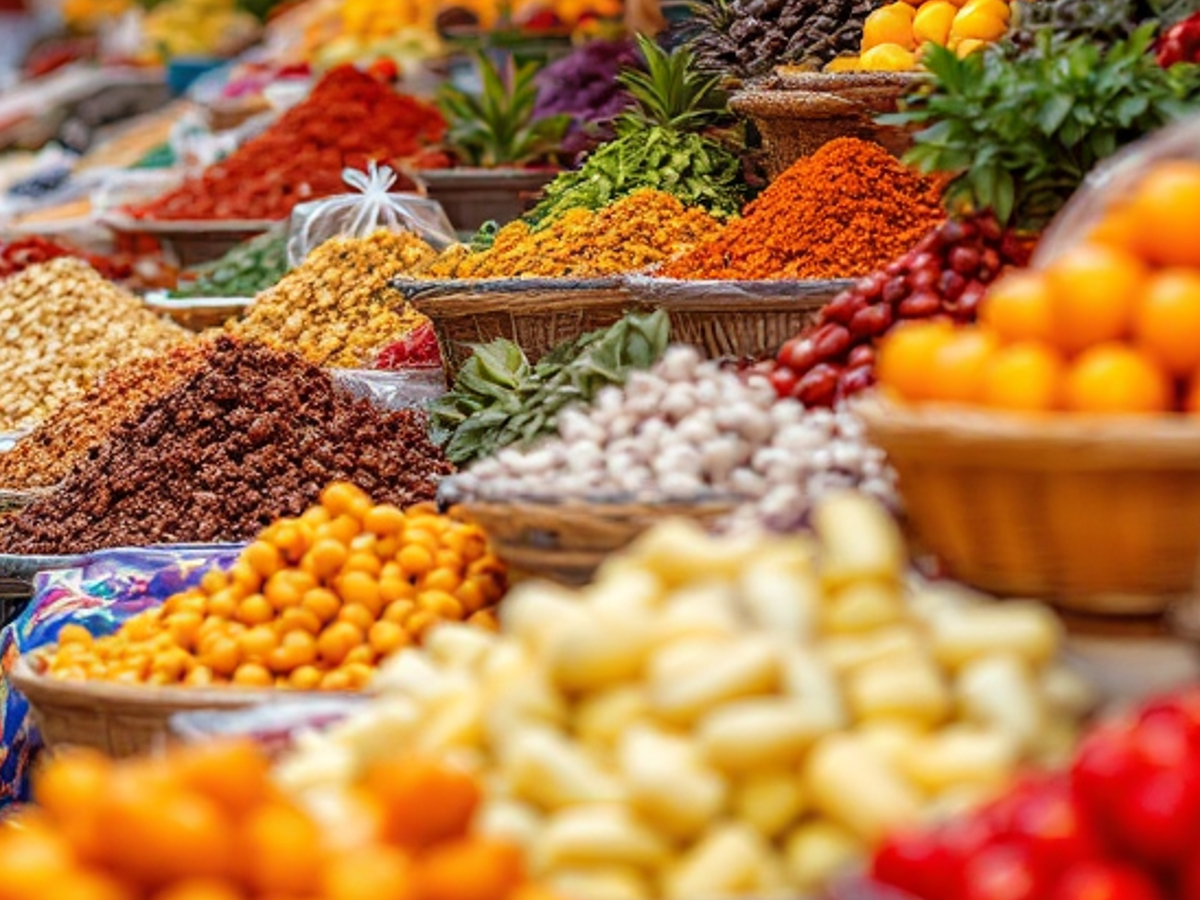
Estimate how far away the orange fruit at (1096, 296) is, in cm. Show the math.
Edges: (1087, 241), (1087, 347)
Actual size ≈ 7.8 cm
Size in pixels = 347 - 241 = 106 px
Focal length ≈ 3100 px
Distance from the camera = focal length · actual size / size in pixels = 3100 · 7.8 / 106 = 228.1 cm
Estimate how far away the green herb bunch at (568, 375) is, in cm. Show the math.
Edges: (430, 420), (669, 330)
Actual size ≈ 28.5 cm
Size in pixels = √((669 - 430)² + (420 - 330)²) = 255 px
Distance from the camera = focal length · actual size / size in pixels = 3100 · 28.5 / 255 = 346.5 cm
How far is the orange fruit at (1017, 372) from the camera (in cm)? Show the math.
Edges: (981, 378), (1062, 378)
Actual size ≈ 5.9 cm
Size in pixels = 1062 - 981 = 81 px
Distance from the camera = focal length · actual size / size in pixels = 3100 · 5.9 / 81 = 225.8 cm
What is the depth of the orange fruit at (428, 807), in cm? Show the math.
Edges: (361, 790), (481, 790)
Actual size ≈ 7.8 cm
Size in pixels = 481 - 361 = 120 px
Distance from the camera = focal length · actual size / size in pixels = 3100 · 7.8 / 120 = 201.5 cm
